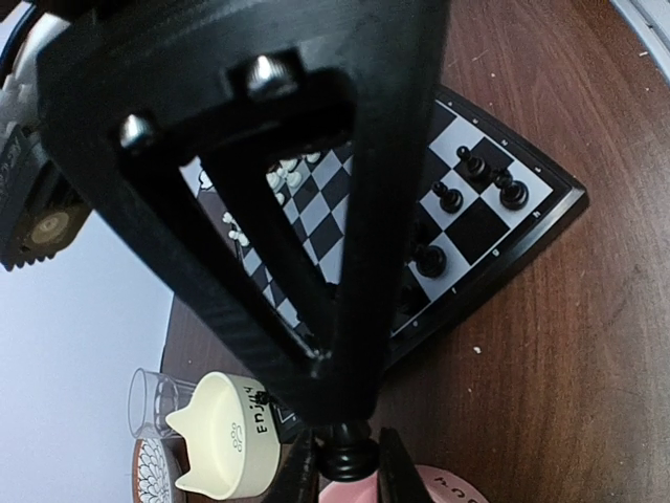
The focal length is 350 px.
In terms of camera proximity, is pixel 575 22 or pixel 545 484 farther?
pixel 575 22

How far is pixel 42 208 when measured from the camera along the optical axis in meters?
0.081

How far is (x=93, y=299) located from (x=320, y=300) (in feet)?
1.944

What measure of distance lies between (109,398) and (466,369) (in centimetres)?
58.7

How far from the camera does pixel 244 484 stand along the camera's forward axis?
25.2 centimetres

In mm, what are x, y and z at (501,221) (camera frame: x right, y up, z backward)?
(89, 23, -185)

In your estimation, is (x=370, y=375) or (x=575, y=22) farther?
(x=575, y=22)

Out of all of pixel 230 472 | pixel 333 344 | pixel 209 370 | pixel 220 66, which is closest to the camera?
pixel 220 66

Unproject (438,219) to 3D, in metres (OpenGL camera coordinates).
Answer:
(0.059, 0.027, -0.218)

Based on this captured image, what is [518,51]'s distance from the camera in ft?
0.730

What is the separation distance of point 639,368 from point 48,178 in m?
0.246

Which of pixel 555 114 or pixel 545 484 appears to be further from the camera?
pixel 555 114

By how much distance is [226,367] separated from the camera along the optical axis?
14.95 inches

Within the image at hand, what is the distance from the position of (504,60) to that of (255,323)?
0.282m

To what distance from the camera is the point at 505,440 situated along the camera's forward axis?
0.160 metres

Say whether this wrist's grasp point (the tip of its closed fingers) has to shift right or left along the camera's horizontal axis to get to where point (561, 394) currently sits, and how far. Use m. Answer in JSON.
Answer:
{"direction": "right", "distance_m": 0.109}

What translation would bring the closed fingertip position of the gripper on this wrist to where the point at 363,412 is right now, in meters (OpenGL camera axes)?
(0.003, 0.023, 0.026)

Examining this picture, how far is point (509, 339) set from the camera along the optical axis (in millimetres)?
179

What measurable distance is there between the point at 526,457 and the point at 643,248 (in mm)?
124

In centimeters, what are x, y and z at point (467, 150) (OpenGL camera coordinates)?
(7.1, 6.5, -19.1)

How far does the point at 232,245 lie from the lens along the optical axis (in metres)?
0.453

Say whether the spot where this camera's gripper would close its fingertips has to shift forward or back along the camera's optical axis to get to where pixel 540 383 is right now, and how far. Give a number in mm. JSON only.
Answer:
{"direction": "forward", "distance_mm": 65}

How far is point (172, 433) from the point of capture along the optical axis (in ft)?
1.093

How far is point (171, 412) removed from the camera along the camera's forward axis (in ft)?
1.071

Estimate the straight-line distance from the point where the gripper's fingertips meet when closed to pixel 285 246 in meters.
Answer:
0.060

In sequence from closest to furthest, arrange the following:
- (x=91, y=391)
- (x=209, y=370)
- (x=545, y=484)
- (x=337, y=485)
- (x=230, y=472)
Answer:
(x=545, y=484) → (x=337, y=485) → (x=230, y=472) → (x=209, y=370) → (x=91, y=391)

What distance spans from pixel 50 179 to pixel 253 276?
28.4 centimetres
